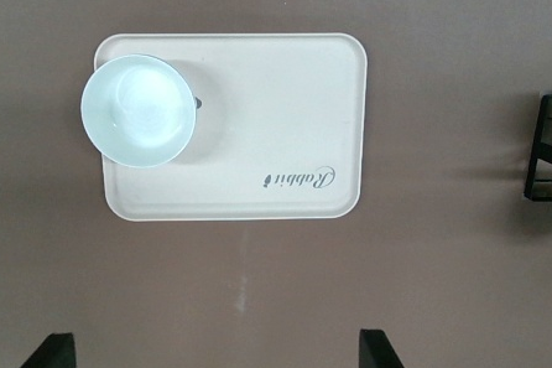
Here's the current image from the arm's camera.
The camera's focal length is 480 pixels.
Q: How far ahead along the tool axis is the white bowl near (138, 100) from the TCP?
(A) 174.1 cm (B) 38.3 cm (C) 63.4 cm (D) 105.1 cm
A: (B) 38.3 cm
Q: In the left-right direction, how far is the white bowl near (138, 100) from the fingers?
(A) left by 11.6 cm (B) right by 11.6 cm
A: (A) left by 11.6 cm
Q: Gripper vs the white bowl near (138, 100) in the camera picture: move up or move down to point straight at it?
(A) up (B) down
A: (A) up
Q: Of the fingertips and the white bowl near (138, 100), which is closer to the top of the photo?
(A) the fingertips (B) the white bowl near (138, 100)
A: (B) the white bowl near (138, 100)
